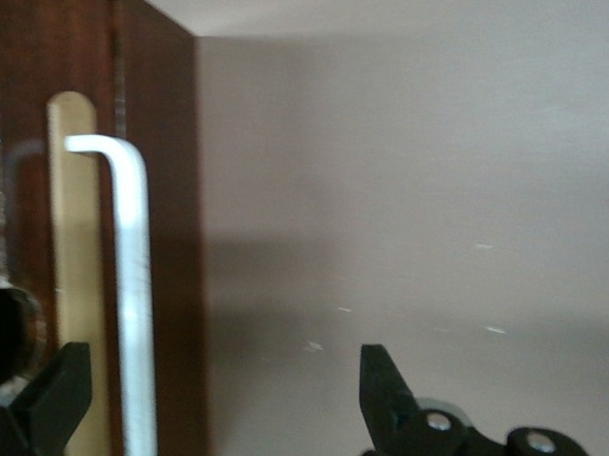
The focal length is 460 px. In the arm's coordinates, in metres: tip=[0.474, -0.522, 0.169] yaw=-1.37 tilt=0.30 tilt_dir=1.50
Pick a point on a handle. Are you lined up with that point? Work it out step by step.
Handle: pixel (124, 159)
Spot straight below the gripper: (308, 278)
Offset right in the image ≈ -0.051 m
Offset up in the image ≈ 0.078 m
Image right, in the arm's axes = (cos(yaw), sin(yaw)) = (cos(-1.37), sin(-1.37)) = (0.199, -0.980)
Image up, in the arm's axes = (-sin(yaw), cos(yaw)) = (0.980, 0.199)
Move = offset right * image right + offset up * image up = -0.051 * (0.199, -0.980) + 0.078 * (0.980, 0.199) = (0.066, 0.066) m
Goal = tip + move = (0.474, -0.522) + (0.066, 0.066) = (0.540, -0.456) m
Distance to move = sqrt(0.066^2 + 0.066^2) = 0.093 m
Lined up (within 0.02 m)? 0.093 >= 0.02, so no
